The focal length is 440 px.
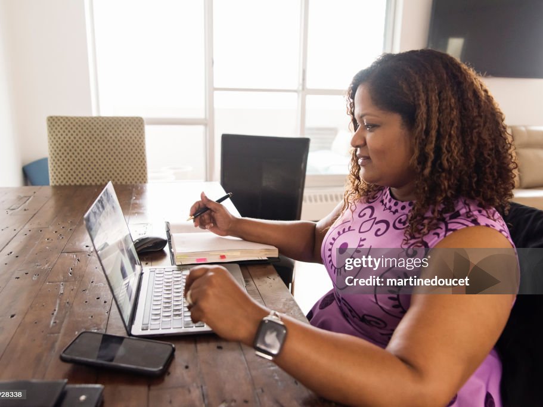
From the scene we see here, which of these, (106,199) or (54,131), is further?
(54,131)

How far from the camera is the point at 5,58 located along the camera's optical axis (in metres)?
3.04

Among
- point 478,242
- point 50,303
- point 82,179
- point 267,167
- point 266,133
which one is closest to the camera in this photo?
point 478,242

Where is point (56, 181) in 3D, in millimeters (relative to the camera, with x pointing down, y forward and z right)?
(-119, 2383, -1162)

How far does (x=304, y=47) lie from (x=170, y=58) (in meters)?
1.16

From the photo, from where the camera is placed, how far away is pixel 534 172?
3819 millimetres

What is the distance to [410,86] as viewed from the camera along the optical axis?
86 cm

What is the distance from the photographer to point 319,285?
2712 millimetres

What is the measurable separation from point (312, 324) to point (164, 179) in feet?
9.66

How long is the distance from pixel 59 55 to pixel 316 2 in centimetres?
215

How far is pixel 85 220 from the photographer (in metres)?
0.70

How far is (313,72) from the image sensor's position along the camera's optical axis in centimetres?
399

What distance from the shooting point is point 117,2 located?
3446 mm

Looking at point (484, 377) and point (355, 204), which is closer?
point (484, 377)

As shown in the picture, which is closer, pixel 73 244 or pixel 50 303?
pixel 50 303

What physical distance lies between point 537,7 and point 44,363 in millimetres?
4841

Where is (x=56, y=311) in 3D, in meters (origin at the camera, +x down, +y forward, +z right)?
(0.22, 0.89, -0.43)

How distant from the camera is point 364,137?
982mm

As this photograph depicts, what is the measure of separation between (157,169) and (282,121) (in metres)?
1.23

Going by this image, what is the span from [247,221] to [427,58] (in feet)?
2.21

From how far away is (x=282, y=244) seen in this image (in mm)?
1329

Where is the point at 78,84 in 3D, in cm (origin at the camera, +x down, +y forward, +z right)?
(-90, 331, -145)

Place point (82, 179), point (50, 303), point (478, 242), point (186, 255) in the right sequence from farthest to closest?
point (82, 179) > point (186, 255) > point (50, 303) > point (478, 242)
